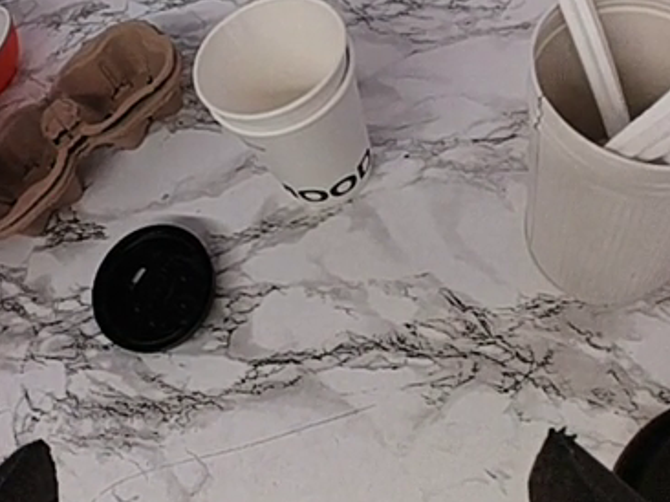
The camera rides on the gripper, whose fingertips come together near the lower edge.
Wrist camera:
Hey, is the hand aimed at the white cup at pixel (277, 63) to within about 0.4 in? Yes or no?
No.
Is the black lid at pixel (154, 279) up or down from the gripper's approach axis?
down
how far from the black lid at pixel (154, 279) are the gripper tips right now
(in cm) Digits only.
35.0
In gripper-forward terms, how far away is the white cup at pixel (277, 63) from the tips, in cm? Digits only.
29.5
